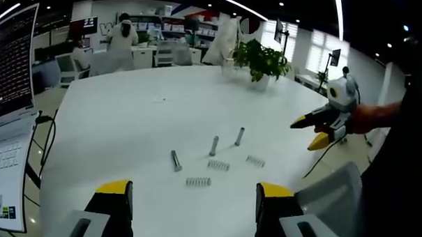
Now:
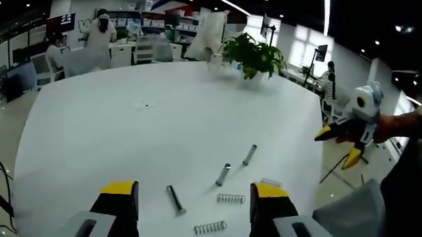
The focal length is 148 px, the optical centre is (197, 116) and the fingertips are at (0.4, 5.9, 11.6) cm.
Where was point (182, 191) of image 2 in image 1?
[181, 155]
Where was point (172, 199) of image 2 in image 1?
[173, 159]
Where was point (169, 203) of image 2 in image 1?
[170, 162]
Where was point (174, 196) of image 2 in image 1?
[175, 157]
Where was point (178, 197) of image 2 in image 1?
[178, 159]
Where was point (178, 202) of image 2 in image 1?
[177, 161]
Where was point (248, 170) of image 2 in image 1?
[237, 148]
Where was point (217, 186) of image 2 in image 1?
[210, 156]
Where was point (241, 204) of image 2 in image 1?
[227, 170]
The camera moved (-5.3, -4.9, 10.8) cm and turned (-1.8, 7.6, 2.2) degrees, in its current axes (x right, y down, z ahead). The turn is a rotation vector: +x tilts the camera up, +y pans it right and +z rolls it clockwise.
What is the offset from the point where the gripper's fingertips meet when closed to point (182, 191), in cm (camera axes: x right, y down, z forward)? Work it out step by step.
Match in image 1: (181, 155)
Lens distortion: too large to triangulate
Estimated depth ≈ 24.7 cm
Right of the camera ≈ -2.8 cm
Down from the camera ≈ 13.8 cm
From the fingertips = (right, down, depth) − fingertips = (-2.8, 13.8, 24.7) − (0.4, 5.9, 11.6) = (-3.2, 7.9, 13.1) cm
Would closing now pinch that exact spot? no
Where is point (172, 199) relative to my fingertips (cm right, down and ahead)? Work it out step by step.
Match in image 1: (173, 159)
Lens distortion: too large to triangulate
Estimated depth ≈ 22.9 cm
Right of the camera ≈ -4.3 cm
Down from the camera ≈ 14.6 cm
From the fingertips = (right, down, depth) − fingertips = (-4.3, 14.6, 22.9) − (0.4, 5.9, 11.6) = (-4.7, 8.7, 11.3) cm
Would closing now pinch that exact spot? no
